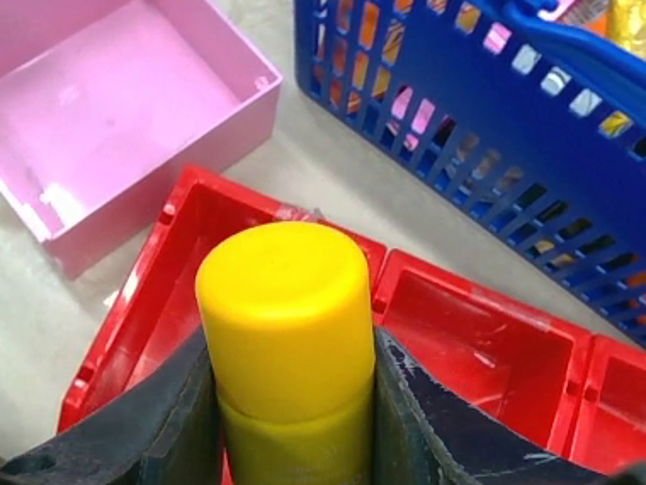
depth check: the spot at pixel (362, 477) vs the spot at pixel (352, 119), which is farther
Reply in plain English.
My answer is the spot at pixel (352, 119).
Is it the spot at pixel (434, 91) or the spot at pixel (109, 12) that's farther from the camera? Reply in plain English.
I'd go with the spot at pixel (109, 12).
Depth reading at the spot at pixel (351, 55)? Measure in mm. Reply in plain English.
The depth is 392 millimeters.
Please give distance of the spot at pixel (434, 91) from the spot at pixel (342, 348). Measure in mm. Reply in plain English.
About 286 millimeters apart.
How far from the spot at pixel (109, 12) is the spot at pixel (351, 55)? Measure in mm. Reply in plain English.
I'd say 191 millimeters.
